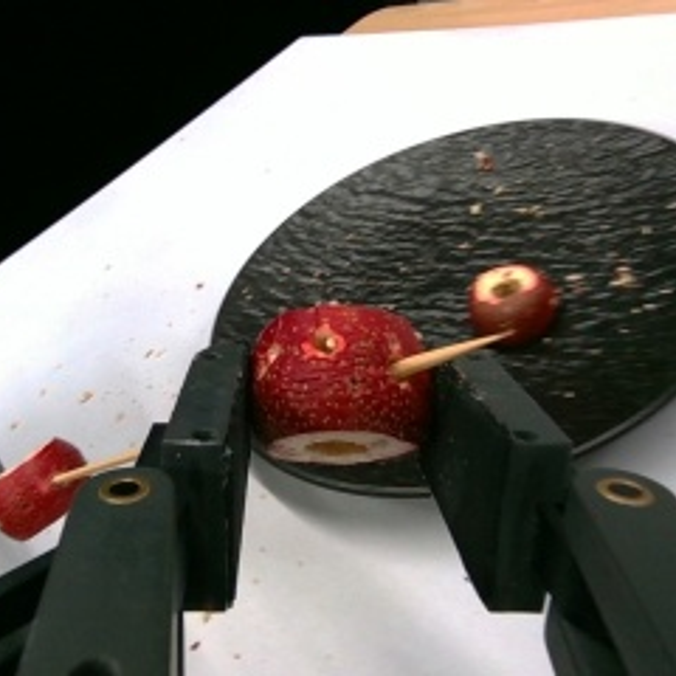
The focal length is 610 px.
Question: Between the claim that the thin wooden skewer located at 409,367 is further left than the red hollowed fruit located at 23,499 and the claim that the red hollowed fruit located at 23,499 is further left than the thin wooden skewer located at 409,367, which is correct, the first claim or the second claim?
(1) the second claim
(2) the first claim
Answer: (1)

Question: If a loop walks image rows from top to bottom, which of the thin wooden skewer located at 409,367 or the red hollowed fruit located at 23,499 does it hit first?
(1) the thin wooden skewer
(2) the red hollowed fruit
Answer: (1)

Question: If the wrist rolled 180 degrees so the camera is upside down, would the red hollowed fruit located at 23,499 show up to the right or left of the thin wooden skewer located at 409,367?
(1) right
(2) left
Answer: (1)

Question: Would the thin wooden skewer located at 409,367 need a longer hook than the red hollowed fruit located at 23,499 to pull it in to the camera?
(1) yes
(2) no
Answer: (2)

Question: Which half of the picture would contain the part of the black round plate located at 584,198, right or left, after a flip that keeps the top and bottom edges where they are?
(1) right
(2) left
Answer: (2)

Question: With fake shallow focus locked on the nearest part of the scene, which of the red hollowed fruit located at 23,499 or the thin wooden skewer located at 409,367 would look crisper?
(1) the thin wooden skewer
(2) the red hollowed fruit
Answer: (1)

